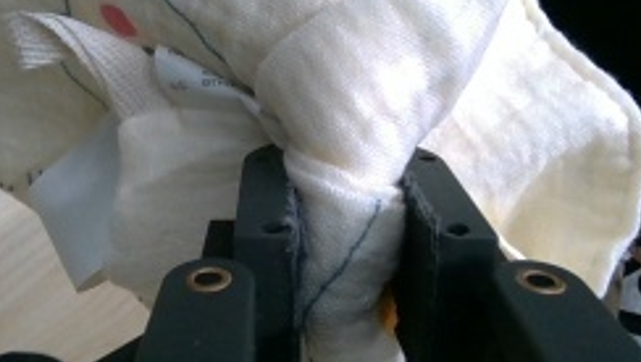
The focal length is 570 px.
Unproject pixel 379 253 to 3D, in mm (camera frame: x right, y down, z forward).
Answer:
(9, 11, 90)

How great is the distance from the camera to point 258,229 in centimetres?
7.7

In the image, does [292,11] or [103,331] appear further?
[103,331]

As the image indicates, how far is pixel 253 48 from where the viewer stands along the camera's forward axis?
9.0cm

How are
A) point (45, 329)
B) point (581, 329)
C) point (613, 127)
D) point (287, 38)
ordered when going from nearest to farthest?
point (581, 329) → point (287, 38) → point (613, 127) → point (45, 329)

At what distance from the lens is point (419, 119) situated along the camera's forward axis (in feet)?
0.308

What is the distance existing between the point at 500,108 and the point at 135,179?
0.078 m

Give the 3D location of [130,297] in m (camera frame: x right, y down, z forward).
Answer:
(-0.081, 0.050, 0.239)

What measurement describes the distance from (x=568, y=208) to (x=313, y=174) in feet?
0.239

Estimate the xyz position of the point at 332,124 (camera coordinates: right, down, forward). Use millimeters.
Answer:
(2, -9, 87)

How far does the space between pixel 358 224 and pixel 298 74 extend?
0.025 metres

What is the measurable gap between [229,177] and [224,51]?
0.070 ft

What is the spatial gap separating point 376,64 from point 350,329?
4.2 centimetres

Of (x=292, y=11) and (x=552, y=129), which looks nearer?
(x=292, y=11)

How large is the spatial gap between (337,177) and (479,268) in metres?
0.025

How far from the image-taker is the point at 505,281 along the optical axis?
0.073 m

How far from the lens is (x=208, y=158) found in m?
0.097

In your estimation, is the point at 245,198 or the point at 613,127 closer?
the point at 245,198

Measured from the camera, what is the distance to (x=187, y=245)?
10.0 centimetres

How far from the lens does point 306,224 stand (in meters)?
0.089

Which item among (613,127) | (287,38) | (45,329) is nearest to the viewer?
(287,38)

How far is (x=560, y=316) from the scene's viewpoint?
0.067 meters

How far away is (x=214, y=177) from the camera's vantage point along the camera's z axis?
0.097m
